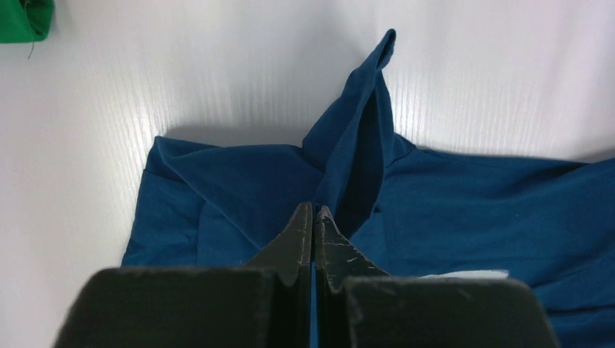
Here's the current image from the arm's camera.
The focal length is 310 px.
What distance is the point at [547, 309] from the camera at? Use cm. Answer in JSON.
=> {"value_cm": 32.6}
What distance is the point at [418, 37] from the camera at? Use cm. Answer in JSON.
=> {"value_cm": 22.8}
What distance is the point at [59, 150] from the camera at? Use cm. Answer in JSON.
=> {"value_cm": 22.7}
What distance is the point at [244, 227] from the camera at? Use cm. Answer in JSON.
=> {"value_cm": 22.4}
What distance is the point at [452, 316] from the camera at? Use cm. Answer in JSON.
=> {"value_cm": 3.0}
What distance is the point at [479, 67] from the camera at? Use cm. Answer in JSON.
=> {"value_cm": 23.9}
